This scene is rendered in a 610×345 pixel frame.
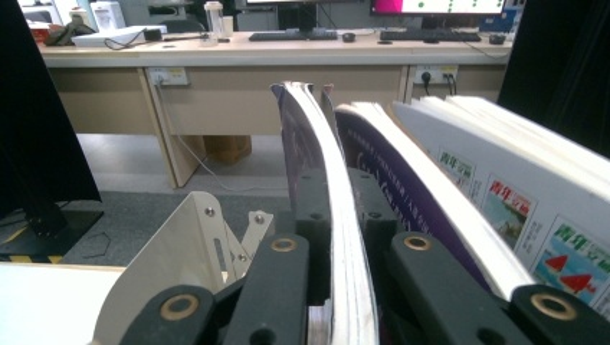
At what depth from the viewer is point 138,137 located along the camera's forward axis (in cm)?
230.8

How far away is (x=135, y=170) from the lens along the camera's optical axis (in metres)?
1.922

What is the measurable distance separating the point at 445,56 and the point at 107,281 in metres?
1.356

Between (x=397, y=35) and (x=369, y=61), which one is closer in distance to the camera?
(x=369, y=61)

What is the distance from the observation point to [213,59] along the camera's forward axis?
1354 millimetres

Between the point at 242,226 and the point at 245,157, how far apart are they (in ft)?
2.217

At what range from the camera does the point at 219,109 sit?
1489mm

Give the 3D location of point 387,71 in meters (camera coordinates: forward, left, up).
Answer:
(1.338, -0.355, 0.437)

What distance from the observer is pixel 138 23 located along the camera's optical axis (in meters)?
3.992

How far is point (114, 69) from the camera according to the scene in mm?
1399

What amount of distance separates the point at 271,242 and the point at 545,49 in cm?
126.9

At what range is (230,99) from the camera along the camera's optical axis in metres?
1.456

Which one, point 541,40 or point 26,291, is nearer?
point 26,291

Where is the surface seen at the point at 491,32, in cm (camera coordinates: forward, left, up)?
(149.8, -90.0, 68.0)

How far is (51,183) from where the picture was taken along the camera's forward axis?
1392mm

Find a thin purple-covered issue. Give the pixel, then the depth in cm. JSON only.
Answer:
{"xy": [343, 204], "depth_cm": 8.6}

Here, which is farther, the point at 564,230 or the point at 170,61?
the point at 170,61

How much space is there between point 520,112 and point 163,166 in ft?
6.145
